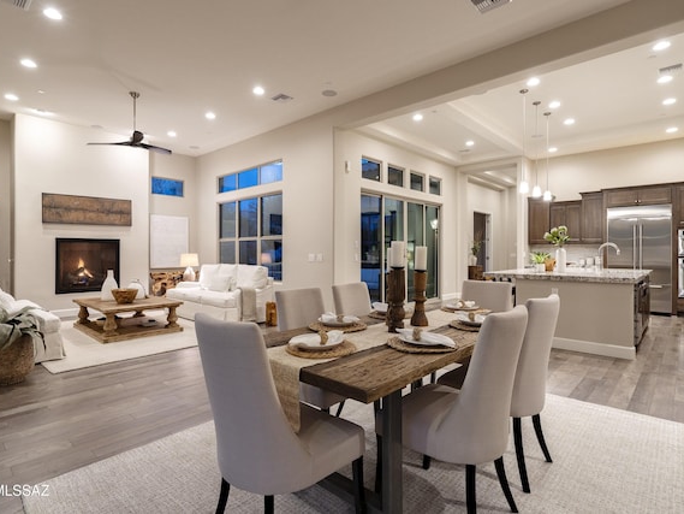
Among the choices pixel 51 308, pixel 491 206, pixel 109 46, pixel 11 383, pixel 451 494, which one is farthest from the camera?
pixel 491 206

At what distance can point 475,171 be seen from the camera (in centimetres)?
868

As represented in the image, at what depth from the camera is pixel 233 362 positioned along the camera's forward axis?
1267 mm

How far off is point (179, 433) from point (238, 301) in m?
3.32

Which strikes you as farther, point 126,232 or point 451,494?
point 126,232

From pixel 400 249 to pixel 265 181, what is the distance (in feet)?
17.6

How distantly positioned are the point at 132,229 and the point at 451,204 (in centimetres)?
667

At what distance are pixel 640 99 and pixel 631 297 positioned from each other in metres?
3.20

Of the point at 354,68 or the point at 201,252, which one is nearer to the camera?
the point at 354,68

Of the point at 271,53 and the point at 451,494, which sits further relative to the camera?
the point at 271,53

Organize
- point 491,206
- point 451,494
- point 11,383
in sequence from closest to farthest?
1. point 451,494
2. point 11,383
3. point 491,206

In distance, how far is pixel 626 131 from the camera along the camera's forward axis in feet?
22.4

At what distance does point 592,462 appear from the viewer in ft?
7.20

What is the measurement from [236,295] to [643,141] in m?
7.79

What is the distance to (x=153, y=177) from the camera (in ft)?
26.0

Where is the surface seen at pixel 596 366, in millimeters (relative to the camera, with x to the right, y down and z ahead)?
(2586, 1112, 4007)

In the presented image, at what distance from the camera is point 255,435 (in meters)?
1.32

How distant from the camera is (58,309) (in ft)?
21.3

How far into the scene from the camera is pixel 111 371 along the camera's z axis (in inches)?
145

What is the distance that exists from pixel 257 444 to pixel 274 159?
5.96 m

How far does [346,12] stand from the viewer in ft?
11.3

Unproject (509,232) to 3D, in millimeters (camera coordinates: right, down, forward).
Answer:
(4733, -682, 11111)

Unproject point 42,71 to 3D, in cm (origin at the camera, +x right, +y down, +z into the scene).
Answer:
(-360, -223, 451)
